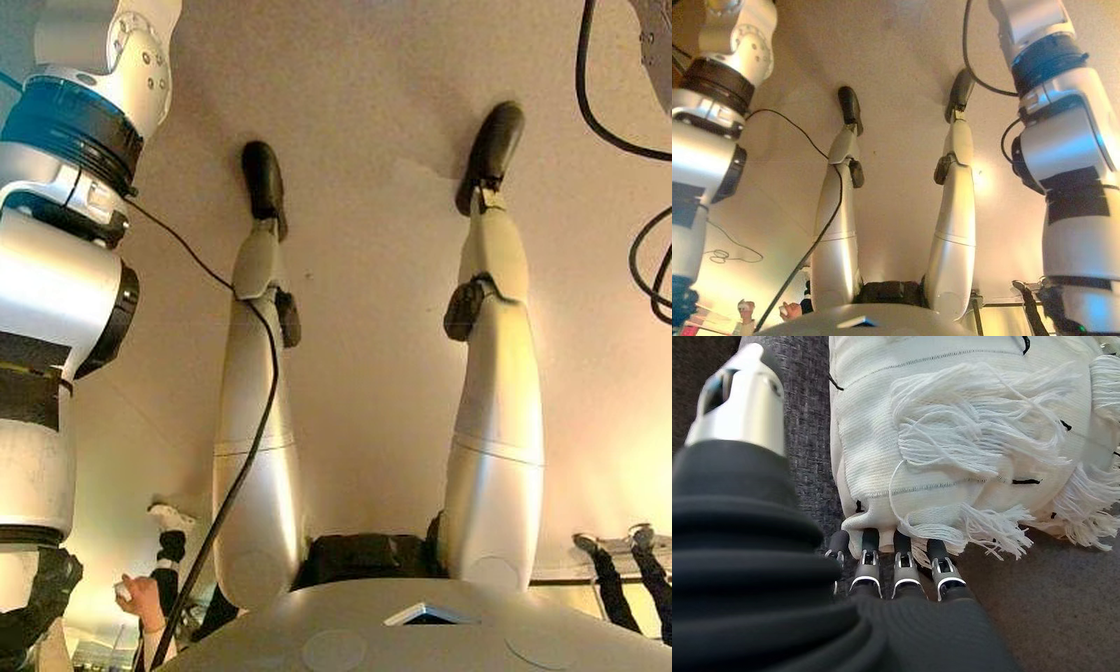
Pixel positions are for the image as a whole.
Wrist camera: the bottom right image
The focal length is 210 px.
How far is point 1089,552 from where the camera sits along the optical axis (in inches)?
11.98

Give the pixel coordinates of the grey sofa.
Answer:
(808, 420)

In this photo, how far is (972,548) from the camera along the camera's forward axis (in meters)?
0.46

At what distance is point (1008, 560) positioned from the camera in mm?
398

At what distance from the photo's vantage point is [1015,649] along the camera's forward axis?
39.5cm

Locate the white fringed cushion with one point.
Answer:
[952, 441]
